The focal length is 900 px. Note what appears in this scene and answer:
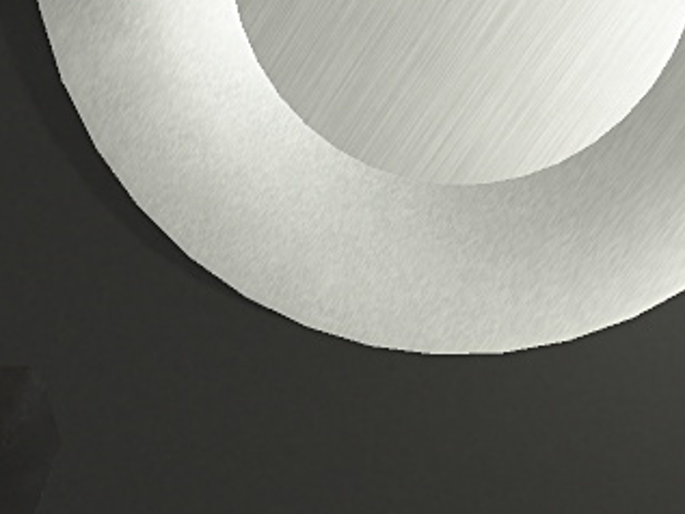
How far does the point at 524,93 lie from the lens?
0.25 m

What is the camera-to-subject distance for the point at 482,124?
0.846 ft

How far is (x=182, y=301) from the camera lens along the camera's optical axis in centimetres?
28.4

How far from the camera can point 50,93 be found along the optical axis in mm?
264

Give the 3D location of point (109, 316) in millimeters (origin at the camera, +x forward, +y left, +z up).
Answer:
(287, 72, -18)

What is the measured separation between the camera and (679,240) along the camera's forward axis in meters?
0.26

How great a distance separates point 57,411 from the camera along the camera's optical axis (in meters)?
0.30

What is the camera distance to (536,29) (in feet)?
0.81

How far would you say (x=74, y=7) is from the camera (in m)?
0.24

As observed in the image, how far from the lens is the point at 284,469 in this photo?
11.92 inches
